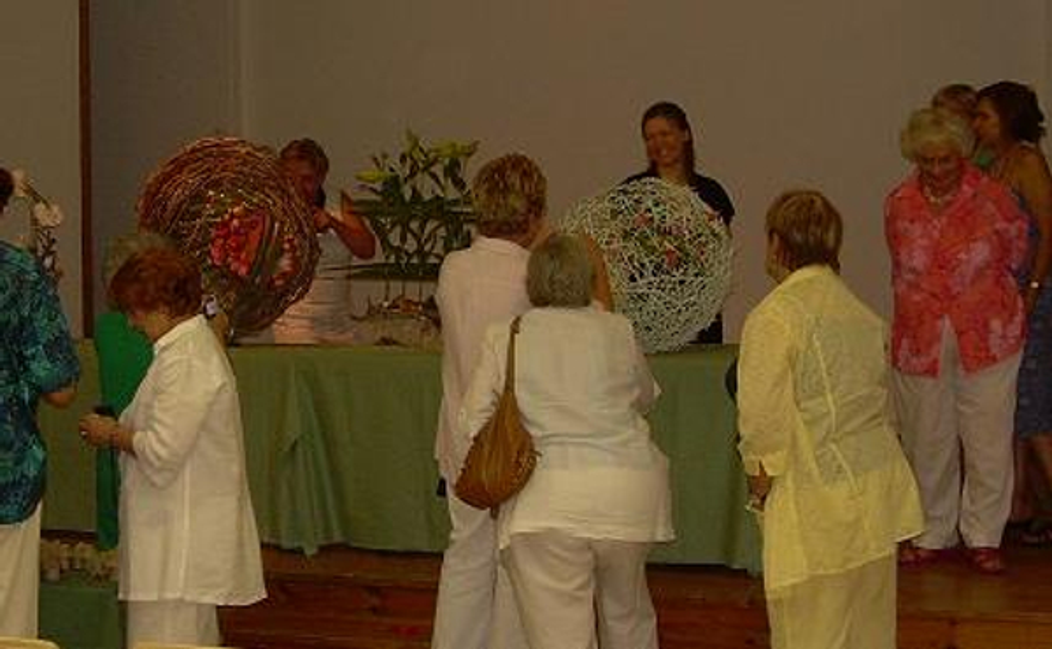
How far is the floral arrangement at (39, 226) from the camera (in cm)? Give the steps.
Edges: (28, 178), (55, 282)
Actual size ≈ 32.6 cm
Size in the image = √((55 − 28)² + (282 − 178)²) = 107 px
Focal length ≈ 2240 px
Depth = focal length × actual size / size in the image = 2240 × 32.6 / 107 = 682.5 cm
